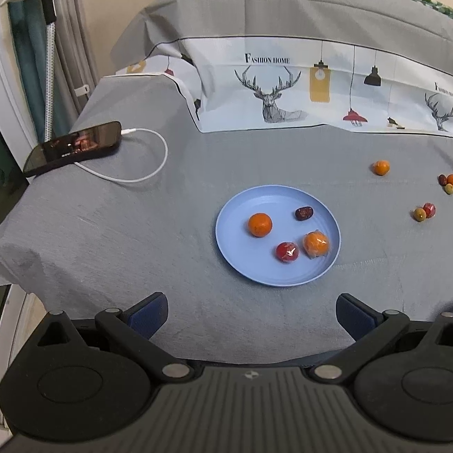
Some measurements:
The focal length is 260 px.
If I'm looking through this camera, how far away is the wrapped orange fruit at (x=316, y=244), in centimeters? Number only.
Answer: 38.2
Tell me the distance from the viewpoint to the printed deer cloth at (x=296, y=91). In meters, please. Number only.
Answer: 0.667
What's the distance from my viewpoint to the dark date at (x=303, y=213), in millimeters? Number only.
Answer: 435
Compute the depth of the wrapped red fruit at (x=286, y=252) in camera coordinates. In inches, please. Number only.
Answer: 14.9
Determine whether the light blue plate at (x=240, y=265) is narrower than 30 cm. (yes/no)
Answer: yes
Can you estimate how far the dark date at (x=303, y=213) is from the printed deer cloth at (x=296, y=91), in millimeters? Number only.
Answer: 447
